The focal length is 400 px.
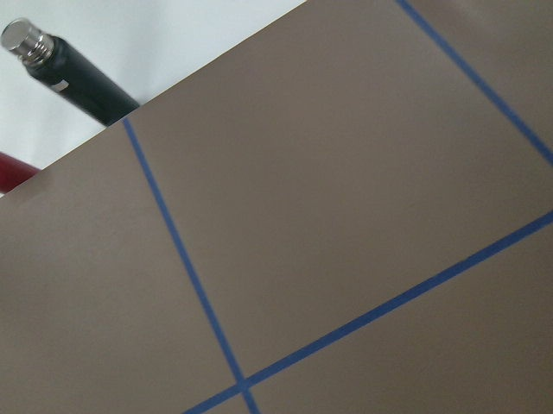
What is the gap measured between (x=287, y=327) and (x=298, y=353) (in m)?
0.029

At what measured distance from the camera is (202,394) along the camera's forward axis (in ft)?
1.443

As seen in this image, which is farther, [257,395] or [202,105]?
[202,105]

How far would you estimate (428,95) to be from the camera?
1.524 feet

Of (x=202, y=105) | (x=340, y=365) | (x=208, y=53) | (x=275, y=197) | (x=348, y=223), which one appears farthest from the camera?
(x=208, y=53)

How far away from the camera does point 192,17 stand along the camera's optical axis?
2.421 feet

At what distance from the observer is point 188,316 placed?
18.46 inches

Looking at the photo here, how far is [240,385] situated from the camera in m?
0.432

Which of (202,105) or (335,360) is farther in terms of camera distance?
(202,105)

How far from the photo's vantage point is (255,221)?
47.9 centimetres

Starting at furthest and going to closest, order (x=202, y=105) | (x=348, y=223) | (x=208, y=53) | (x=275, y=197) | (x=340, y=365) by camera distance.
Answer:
(x=208, y=53) > (x=202, y=105) > (x=275, y=197) > (x=348, y=223) > (x=340, y=365)

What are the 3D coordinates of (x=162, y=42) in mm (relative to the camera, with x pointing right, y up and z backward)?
(-211, 307, -739)

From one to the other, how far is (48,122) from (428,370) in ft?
2.450

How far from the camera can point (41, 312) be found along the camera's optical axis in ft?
1.721

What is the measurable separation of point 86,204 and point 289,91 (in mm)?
316

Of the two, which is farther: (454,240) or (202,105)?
(202,105)

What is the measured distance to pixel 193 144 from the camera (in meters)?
0.534

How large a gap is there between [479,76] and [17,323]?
2.138ft

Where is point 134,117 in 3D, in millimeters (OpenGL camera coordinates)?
(-203, 131, -573)

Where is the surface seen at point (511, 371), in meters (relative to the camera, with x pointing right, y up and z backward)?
(0.216, -0.150, -0.369)

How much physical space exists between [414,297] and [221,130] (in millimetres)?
310

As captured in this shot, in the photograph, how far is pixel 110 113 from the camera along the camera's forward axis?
64.6 centimetres

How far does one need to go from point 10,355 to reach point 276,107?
47.3 cm
